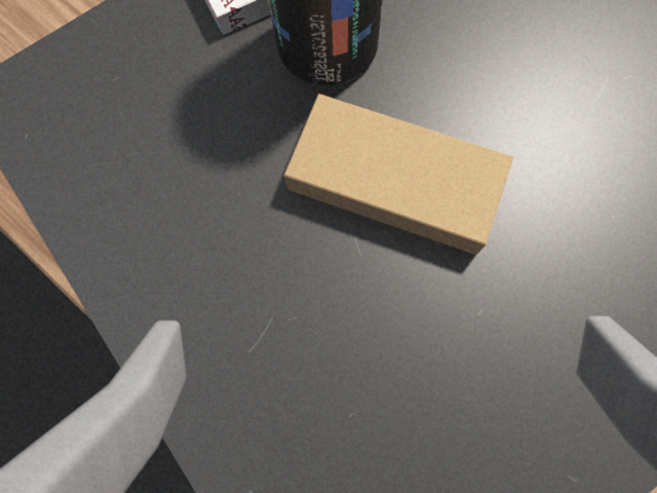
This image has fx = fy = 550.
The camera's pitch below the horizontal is 75 degrees.
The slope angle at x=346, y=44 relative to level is 90 degrees.
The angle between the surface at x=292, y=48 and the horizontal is 90 degrees.
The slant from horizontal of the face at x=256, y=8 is 90 degrees.
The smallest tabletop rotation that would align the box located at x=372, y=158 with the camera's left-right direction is 21 degrees.
